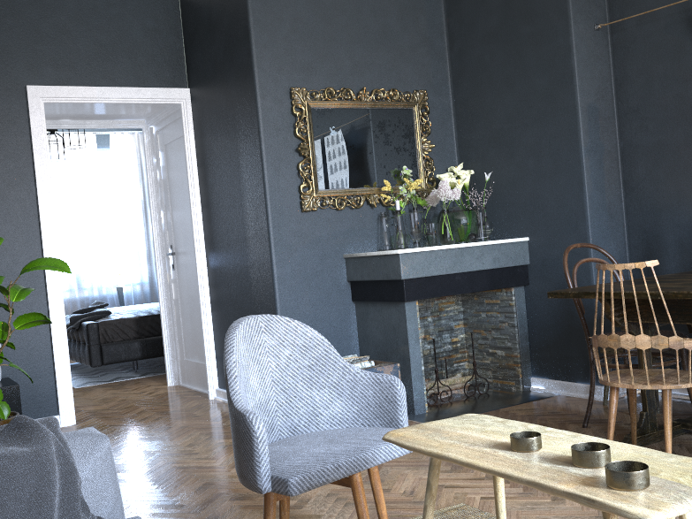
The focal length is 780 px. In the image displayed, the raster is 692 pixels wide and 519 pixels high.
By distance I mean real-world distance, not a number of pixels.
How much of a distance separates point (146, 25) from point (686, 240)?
12.6 feet

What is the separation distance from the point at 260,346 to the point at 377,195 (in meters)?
2.72

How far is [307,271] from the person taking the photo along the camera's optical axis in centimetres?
487

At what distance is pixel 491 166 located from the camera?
523 cm

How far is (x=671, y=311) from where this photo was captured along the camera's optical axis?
11.0 feet

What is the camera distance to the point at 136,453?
421 centimetres

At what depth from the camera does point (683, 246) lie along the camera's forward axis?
4.42 m

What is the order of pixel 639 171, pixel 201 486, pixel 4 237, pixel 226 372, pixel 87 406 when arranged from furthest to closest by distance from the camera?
pixel 87 406
pixel 4 237
pixel 639 171
pixel 201 486
pixel 226 372

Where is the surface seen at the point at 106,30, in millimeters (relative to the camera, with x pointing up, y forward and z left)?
(1597, 5410, 1671)

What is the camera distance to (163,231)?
21.2ft

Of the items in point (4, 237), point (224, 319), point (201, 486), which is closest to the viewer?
point (201, 486)

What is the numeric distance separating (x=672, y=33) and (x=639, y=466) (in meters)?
3.60

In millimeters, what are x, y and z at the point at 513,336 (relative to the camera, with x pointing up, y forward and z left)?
(-489, 5035, -1058)

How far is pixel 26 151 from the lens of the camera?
5.10m

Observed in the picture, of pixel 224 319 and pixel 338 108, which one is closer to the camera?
pixel 338 108

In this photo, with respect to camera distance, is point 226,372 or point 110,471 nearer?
point 110,471

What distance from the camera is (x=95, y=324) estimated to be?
22.9ft

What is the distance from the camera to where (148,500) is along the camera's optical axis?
10.9 feet

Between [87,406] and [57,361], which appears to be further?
[87,406]

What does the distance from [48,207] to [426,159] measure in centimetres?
256

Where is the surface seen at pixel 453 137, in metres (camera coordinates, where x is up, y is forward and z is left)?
(0.85, 5.51, -0.75)

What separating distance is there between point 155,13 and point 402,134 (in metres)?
2.01

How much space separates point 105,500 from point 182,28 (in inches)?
176
